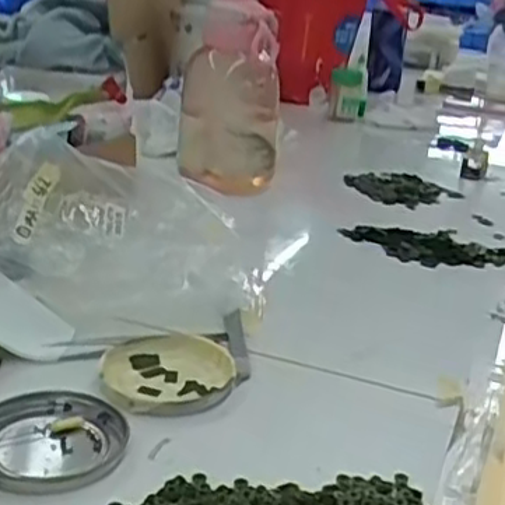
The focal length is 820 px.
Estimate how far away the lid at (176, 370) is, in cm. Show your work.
Endpoints: (99, 373), (237, 373)
Actual size ≈ 8.4 cm
Size in pixels = 237 − 99 = 138 px
Distance = focal length × actual size ÷ size in pixels = 820 × 8.4 ÷ 138 = 49.9 cm
